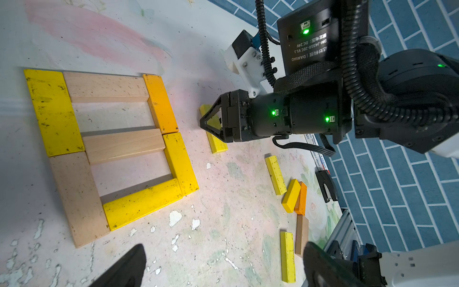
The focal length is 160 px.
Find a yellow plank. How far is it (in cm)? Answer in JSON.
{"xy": [58, 124], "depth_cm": 17.0}
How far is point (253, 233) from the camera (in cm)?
31.6
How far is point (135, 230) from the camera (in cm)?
20.0
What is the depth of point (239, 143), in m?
0.359
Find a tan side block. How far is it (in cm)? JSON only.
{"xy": [88, 224], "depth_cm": 16.5}
